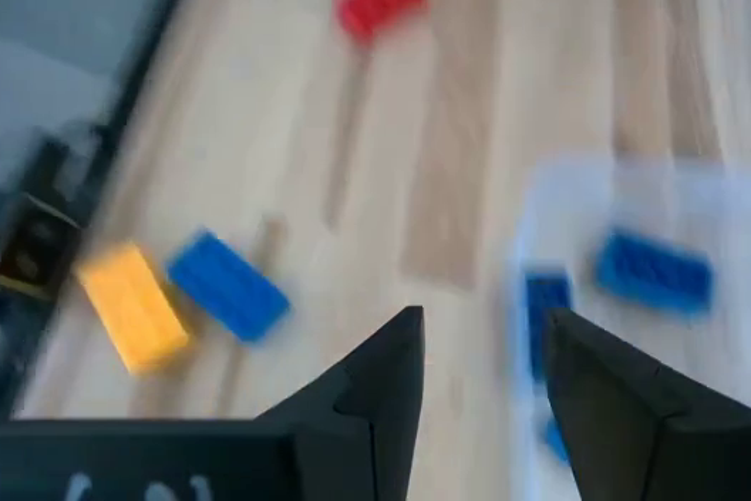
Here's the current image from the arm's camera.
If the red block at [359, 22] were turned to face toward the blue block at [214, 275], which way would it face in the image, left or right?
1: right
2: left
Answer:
2
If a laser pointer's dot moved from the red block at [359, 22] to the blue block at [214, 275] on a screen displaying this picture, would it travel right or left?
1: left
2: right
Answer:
1
